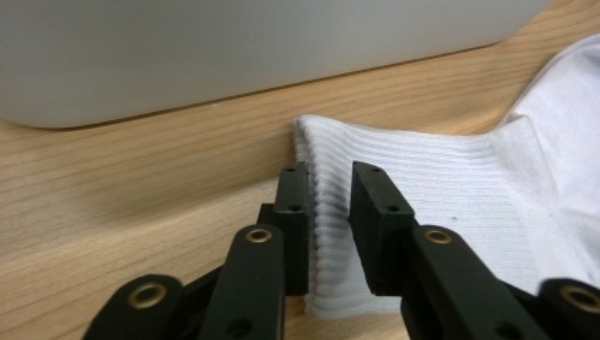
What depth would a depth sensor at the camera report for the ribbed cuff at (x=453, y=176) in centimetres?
19.6
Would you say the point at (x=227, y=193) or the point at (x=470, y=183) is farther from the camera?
point at (x=470, y=183)
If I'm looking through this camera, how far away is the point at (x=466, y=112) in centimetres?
23.1
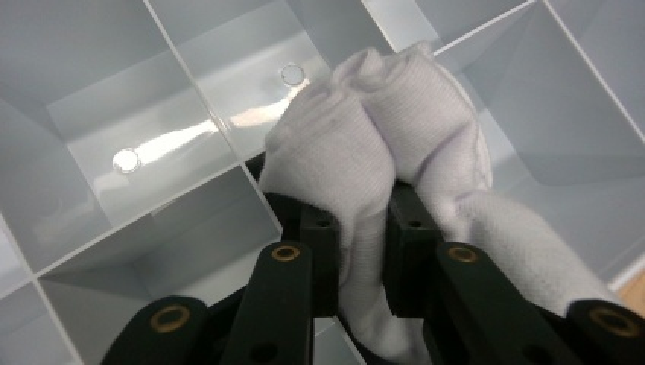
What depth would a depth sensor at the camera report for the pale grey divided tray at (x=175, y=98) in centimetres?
24.4
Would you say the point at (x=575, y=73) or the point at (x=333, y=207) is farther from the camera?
point at (x=575, y=73)
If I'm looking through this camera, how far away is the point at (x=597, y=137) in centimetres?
22.2
